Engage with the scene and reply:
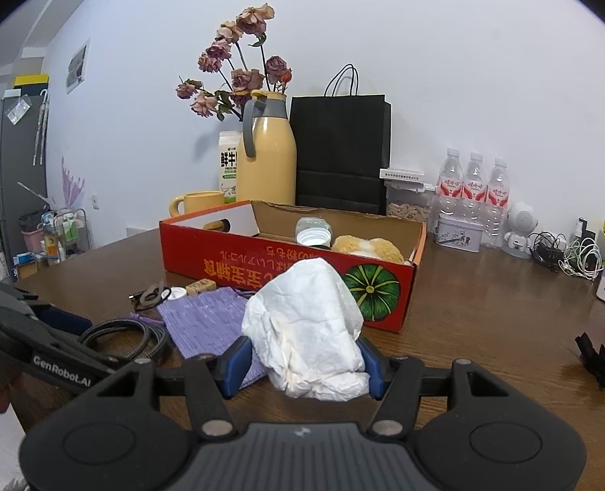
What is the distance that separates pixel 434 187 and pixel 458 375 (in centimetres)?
57.8

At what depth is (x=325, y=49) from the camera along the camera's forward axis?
71.1 centimetres

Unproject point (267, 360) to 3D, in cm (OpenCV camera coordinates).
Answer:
(-1.5, 5.0, 11.9)

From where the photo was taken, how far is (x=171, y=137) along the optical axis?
103.7 centimetres

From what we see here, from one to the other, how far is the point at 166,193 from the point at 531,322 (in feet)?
4.099

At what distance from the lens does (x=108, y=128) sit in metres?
1.212

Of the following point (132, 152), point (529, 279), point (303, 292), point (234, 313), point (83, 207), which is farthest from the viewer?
point (83, 207)

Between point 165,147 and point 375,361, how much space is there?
122.0 cm

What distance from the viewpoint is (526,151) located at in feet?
1.813

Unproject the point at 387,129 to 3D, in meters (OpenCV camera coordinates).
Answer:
(0.206, -0.288, 0.648)

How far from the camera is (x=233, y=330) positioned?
249 mm

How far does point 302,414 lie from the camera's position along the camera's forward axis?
0.165 m

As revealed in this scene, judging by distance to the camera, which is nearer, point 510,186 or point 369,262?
point 369,262

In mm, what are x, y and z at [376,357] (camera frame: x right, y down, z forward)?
(29, 43, 102)

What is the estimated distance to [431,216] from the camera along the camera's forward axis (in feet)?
2.104

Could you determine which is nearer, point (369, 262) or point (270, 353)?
point (270, 353)

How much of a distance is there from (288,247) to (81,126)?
1947mm

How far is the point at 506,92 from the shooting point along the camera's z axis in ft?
1.755

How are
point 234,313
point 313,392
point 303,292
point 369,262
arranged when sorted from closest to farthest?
point 313,392
point 303,292
point 369,262
point 234,313

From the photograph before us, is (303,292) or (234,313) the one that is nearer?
(303,292)

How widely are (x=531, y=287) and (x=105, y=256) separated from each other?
76.8cm

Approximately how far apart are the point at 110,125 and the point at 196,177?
762 mm

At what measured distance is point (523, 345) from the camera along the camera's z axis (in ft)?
0.749
